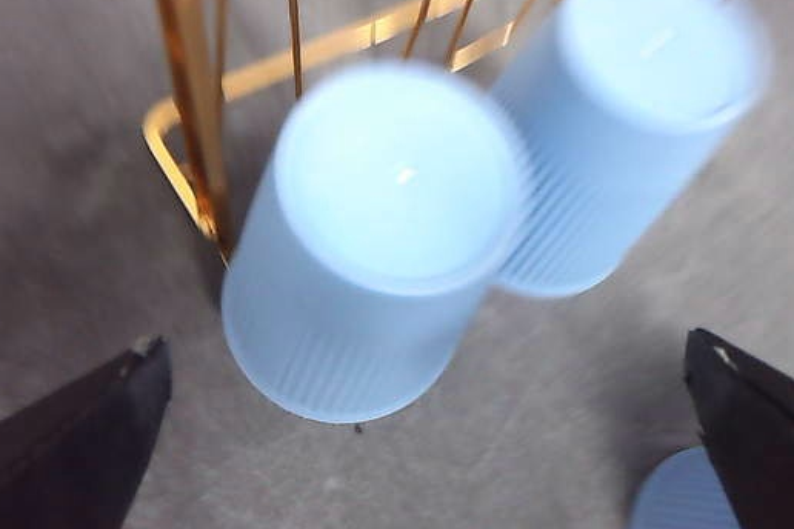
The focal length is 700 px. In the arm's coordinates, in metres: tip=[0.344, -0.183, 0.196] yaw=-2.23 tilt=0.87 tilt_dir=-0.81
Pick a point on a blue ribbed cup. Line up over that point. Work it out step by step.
Blue ribbed cup: at (642, 69)
Spot straight below the gripper: (357, 469)
Gap right in the picture ≈ 0.060 m
Gap up in the picture ≈ 0.084 m
Picture right, in the arm's axes = (cos(yaw), sin(yaw)) = (cos(-2.23), sin(-2.23)) = (-0.612, -0.790)
Picture up, in the arm's axes = (-sin(yaw), cos(yaw)) = (0.790, -0.612)
Move = gap right × picture right + gap up × picture up = 0.060 × (-0.612, -0.790) + 0.084 × (0.790, -0.612) = (0.030, -0.099) m
New position = tip + move = (0.344, -0.183) + (0.030, -0.099) = (0.374, -0.282) m
Length of the move = √(0.030² + (-0.099)²) = 0.103 m
Lined up before the move (within 0.02 m)? 0.103 ≥ 0.02, so no
